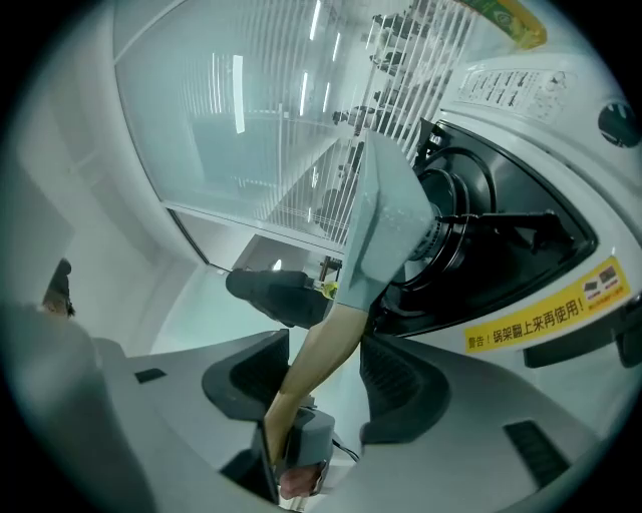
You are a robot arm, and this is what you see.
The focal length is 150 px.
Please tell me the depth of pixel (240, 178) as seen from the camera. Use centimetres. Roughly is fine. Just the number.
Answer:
59
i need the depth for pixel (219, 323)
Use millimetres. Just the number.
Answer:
1338
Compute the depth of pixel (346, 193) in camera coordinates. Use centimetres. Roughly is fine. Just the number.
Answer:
56
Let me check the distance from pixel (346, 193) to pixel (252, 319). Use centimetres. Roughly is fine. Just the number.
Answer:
149
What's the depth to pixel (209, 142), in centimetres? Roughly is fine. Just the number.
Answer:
45
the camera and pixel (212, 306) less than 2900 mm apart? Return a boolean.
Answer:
true
